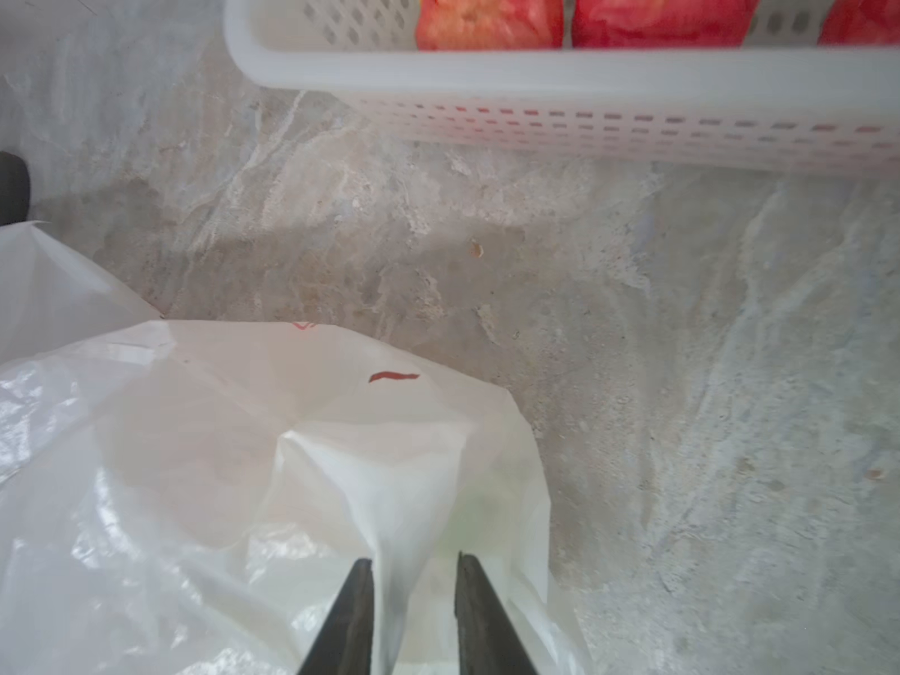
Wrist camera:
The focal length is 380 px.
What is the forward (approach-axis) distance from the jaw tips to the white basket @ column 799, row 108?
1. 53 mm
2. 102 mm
1
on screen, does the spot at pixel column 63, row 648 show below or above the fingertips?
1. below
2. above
1
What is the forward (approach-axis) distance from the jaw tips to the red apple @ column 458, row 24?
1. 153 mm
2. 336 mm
1
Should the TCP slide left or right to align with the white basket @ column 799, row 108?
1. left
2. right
2
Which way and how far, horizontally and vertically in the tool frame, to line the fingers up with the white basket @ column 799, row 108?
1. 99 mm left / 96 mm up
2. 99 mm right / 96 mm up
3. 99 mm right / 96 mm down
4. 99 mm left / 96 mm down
2
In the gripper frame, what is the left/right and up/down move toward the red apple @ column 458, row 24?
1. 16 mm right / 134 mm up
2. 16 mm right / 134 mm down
1
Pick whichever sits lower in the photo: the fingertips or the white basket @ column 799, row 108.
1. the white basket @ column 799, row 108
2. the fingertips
2
